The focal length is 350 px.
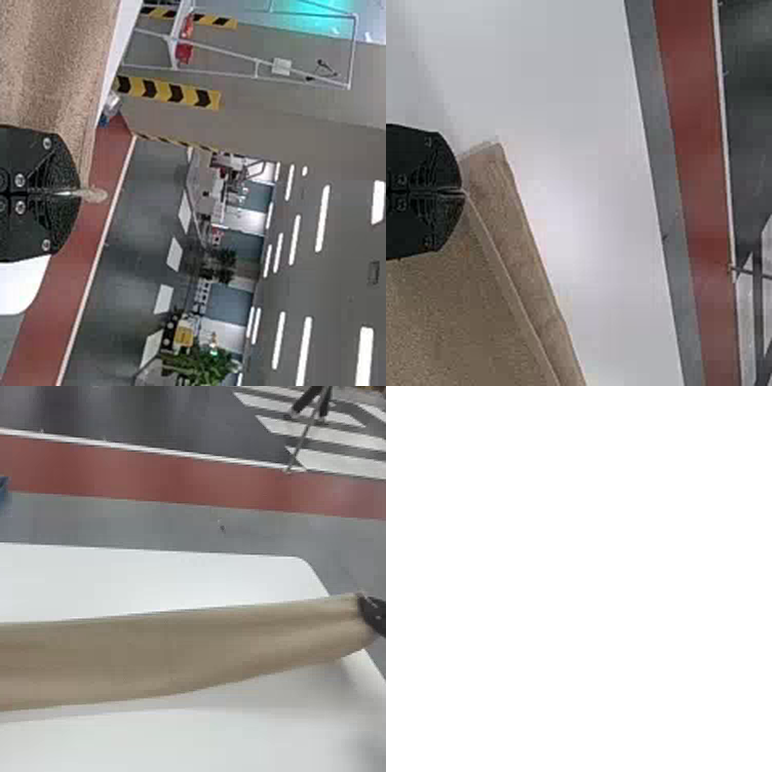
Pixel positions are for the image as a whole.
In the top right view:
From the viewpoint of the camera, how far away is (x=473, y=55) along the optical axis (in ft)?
0.99

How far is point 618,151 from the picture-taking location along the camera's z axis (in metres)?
0.46

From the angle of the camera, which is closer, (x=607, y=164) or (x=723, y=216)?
(x=607, y=164)

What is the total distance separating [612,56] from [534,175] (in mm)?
182

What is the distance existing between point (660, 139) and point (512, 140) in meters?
1.91

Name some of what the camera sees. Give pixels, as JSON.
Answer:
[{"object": "towel", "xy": [424, 321]}]

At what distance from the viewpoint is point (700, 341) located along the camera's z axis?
308.7cm

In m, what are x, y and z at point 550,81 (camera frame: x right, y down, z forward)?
(-0.029, -0.117, 0.363)

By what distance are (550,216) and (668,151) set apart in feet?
6.47

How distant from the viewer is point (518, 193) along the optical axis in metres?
0.34

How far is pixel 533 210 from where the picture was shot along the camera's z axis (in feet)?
1.21

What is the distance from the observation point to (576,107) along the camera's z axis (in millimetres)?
395

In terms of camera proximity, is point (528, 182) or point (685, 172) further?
point (685, 172)

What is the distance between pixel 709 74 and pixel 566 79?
2578mm

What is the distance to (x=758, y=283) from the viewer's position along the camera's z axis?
445.5 centimetres

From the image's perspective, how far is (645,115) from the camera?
2.00m

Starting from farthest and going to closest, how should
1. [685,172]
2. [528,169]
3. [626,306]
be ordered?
1. [685,172]
2. [626,306]
3. [528,169]

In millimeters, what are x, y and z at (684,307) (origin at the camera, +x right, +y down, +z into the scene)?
(821, 897, 2710)
